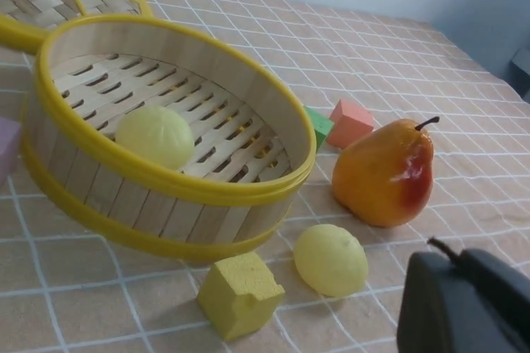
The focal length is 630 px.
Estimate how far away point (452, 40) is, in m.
1.271
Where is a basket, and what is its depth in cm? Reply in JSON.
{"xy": [124, 62], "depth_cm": 55.1}
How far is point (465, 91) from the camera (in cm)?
98.9
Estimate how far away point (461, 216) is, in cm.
65.0
